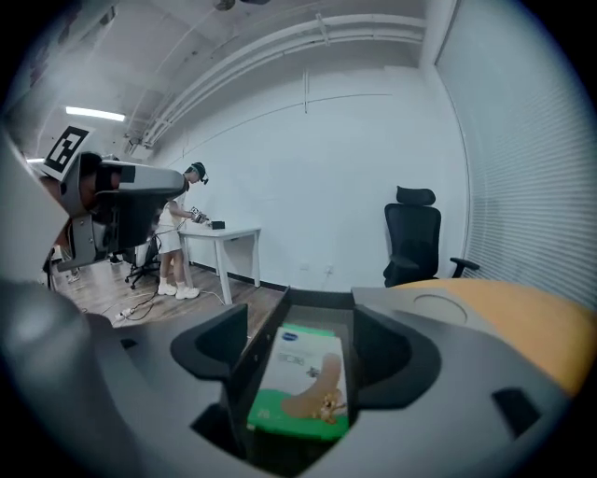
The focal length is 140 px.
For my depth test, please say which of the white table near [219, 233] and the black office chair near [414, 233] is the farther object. The white table
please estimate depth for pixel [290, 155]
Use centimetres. 130.3 centimetres
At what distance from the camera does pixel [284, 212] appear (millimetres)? 1413 millimetres
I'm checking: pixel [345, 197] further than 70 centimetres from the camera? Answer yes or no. Yes
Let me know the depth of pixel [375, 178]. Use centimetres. 105.4 centimetres
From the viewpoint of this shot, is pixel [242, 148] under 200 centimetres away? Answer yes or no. Yes
